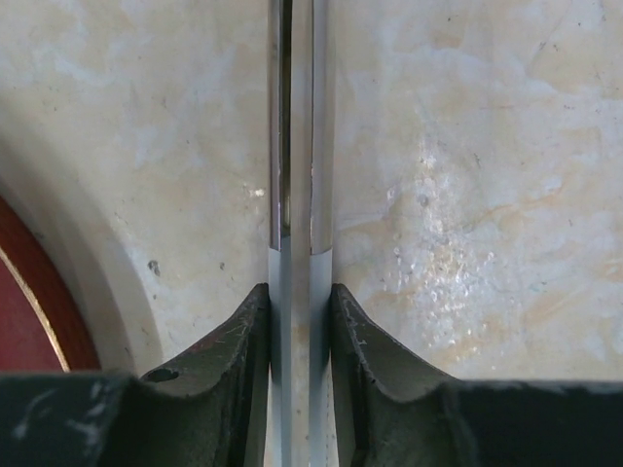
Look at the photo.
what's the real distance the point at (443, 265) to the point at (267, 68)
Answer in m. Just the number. 0.092
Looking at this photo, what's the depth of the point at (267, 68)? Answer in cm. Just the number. 14.1
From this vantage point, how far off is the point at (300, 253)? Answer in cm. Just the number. 15.0
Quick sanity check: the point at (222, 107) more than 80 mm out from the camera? yes
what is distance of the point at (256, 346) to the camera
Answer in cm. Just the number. 10.0
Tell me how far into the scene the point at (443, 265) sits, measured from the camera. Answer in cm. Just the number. 15.1
